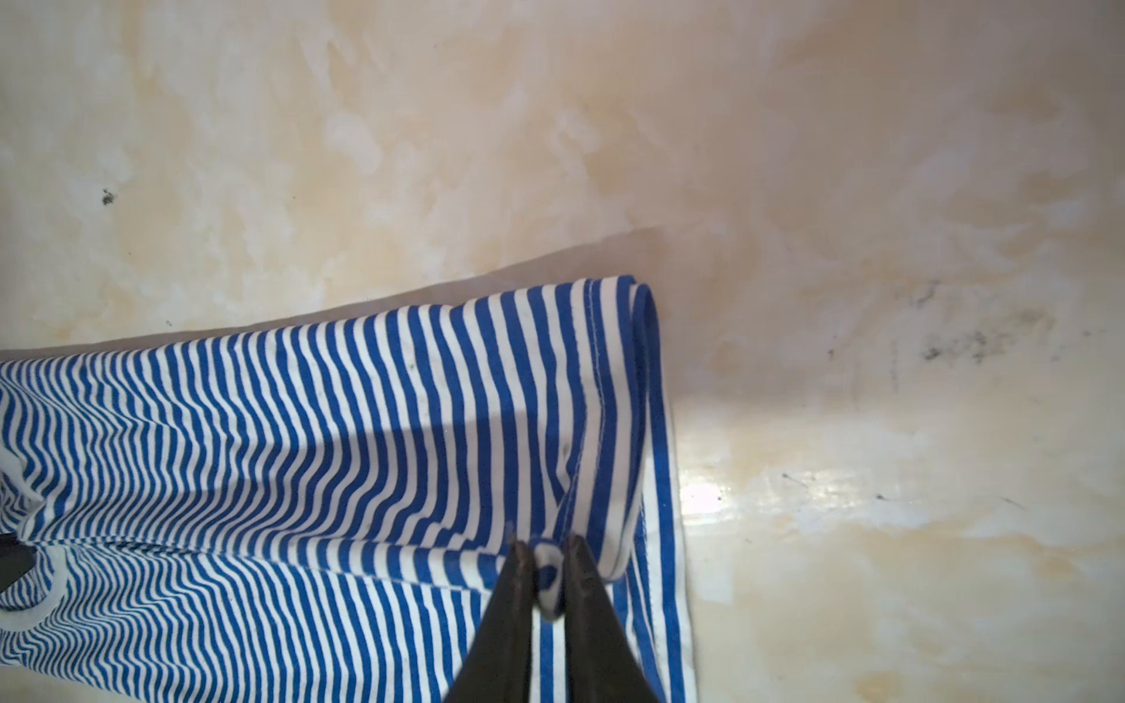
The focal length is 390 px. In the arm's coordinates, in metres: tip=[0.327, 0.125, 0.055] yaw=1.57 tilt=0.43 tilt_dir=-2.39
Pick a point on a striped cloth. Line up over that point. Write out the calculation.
Striped cloth: at (271, 494)
Where the gripper would land: (553, 567)
Gap right in the picture: about -0.144 m
Gap up in the picture: about -0.027 m, after correcting for the viewing angle (in raw pixels, the point is above the landing spot)
Picture right, in the arm's axes = (cos(yaw), sin(yaw)) = (cos(1.57), sin(1.57)) = (0.001, 1.000)
Picture up, in the arm's axes = (-sin(yaw), cos(yaw)) = (-1.000, 0.001)
Move = gap right * picture right + gap up * picture up = -0.144 * (0.001, 1.000) + (-0.027) * (-1.000, 0.001) = (0.027, -0.144) m
New position = tip + move = (0.327, 0.125) + (0.027, -0.144) = (0.354, -0.019) m
Length of the move = sqrt(0.027^2 + (-0.144)^2) = 0.147 m
Already lined up (within 0.02 m)? 0.147 >= 0.02, so no
